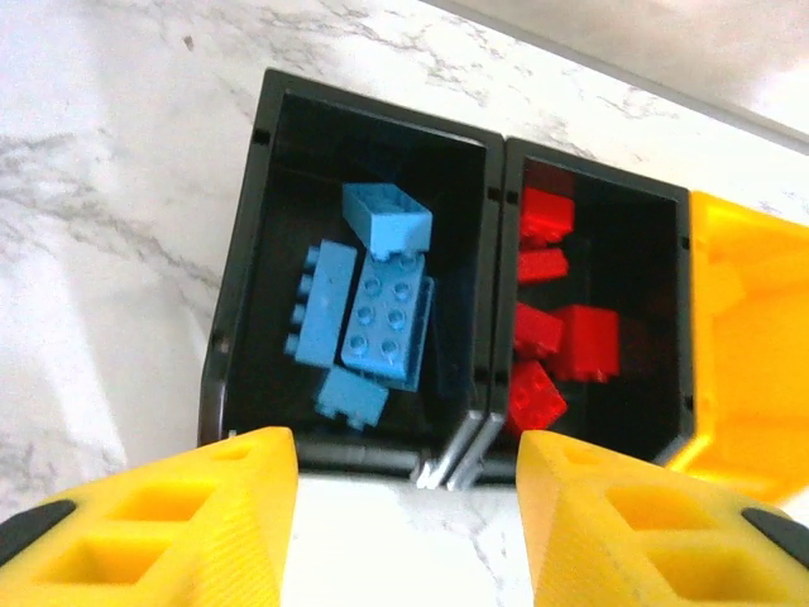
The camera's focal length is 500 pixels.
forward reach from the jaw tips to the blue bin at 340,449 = 100 millimeters
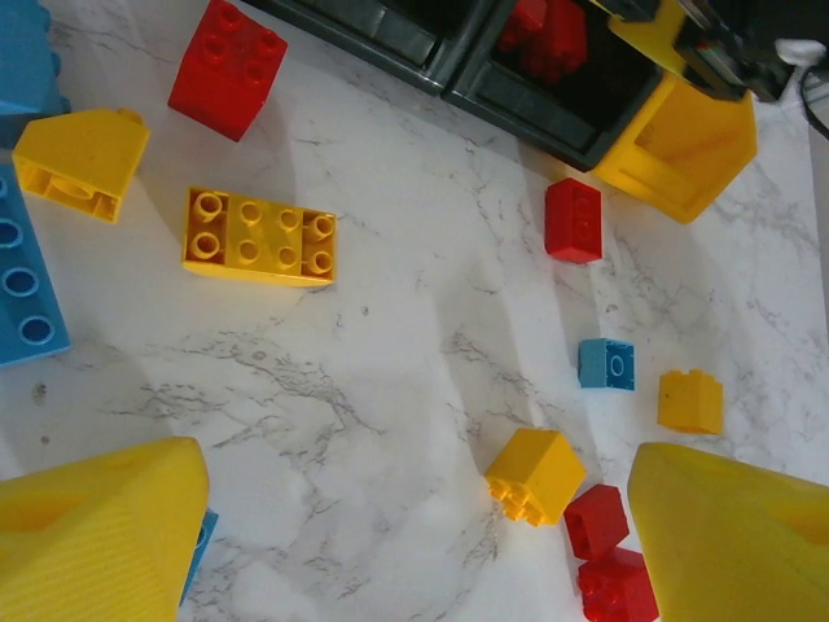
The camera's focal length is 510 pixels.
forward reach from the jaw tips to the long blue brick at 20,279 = 74 millimeters
